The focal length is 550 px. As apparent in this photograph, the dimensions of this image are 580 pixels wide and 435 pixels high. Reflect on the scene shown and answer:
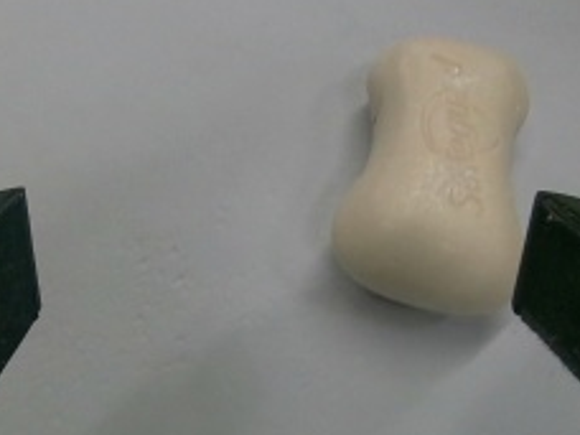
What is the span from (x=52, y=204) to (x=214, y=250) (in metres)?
0.055

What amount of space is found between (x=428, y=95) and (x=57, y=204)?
120 mm

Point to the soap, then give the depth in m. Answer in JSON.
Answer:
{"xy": [443, 174], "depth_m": 0.153}

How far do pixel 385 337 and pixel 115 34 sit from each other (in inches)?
6.15

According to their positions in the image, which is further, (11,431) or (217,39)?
(217,39)

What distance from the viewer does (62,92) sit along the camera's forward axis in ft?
0.649

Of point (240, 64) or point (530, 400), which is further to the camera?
point (240, 64)

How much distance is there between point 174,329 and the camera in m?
0.153

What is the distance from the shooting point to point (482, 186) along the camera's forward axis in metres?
0.152

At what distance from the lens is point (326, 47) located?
224 millimetres

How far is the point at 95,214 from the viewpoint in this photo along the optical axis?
17.1 centimetres

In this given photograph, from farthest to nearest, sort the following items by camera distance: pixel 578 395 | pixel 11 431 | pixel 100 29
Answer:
1. pixel 100 29
2. pixel 578 395
3. pixel 11 431

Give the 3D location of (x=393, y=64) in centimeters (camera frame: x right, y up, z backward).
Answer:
(3.3, 4.9, -18.3)

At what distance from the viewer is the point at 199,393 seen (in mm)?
144

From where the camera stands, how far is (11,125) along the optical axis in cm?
18.7

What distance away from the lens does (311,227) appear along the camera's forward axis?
17.6 cm

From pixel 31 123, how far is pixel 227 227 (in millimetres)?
82

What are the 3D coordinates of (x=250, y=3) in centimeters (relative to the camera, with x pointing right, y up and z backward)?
(-1.7, 9.0, -23.4)
